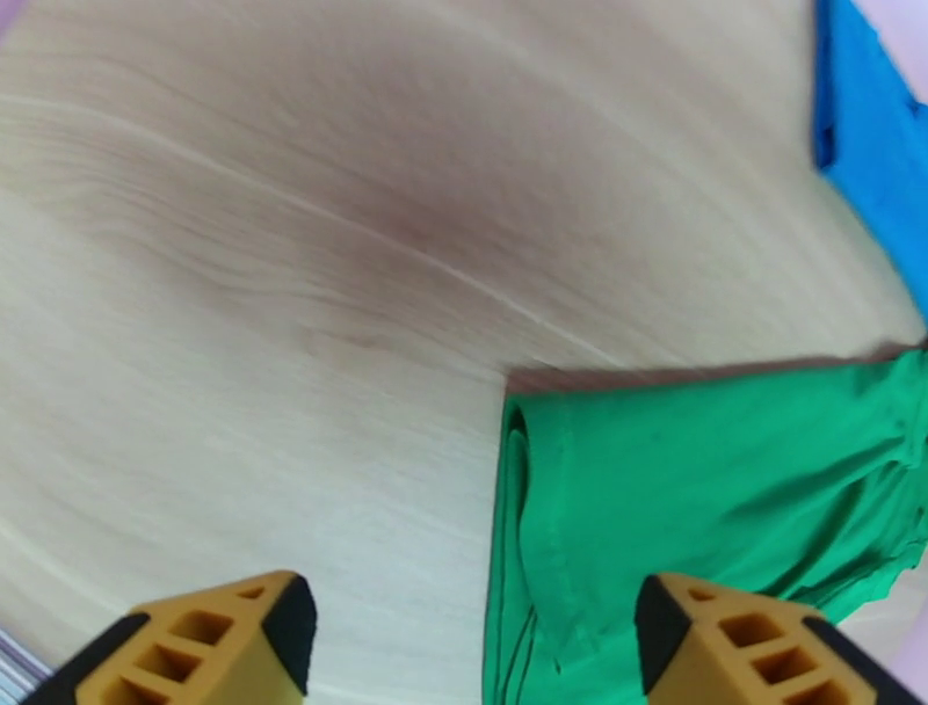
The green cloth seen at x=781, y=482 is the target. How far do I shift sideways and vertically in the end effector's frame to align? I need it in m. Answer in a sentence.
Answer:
Move the gripper 0.163 metres to the right and 0.069 metres down.
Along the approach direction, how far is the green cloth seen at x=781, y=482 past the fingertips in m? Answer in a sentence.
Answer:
The forward distance from the fingertips along the gripper's pointing direction to the green cloth seen at x=781, y=482 is 0.099 metres.
